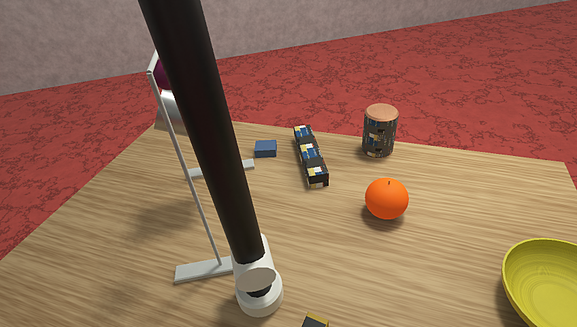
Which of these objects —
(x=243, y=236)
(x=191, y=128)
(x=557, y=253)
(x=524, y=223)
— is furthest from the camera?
(x=524, y=223)

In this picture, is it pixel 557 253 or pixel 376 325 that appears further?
pixel 557 253

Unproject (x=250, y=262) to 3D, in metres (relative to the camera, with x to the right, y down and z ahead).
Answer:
(-0.050, 0.132, 0.431)

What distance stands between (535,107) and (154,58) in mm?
2429

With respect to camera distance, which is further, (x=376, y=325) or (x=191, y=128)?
(x=376, y=325)

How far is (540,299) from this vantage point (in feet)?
1.600

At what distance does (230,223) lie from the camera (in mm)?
377

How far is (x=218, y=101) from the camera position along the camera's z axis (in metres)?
0.285

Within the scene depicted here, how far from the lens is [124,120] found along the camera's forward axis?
2.334m

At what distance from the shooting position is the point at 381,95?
7.646 ft

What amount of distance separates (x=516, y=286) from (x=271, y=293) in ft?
1.241

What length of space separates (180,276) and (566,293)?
0.609 m

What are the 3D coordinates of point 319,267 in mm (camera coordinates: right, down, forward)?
(54, 180, 561)

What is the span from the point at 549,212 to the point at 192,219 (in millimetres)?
694

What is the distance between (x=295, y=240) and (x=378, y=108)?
0.350m

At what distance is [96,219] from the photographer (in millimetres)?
689

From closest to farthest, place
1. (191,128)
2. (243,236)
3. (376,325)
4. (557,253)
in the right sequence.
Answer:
(191,128) < (243,236) < (376,325) < (557,253)

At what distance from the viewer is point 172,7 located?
22.6 cm

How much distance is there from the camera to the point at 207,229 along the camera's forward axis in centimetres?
50.0

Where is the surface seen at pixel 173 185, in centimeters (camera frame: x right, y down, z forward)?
(-26.7, 5.1, 75.1)

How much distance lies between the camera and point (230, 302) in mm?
525

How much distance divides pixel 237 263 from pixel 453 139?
178.9 cm

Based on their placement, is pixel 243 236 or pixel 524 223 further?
pixel 524 223
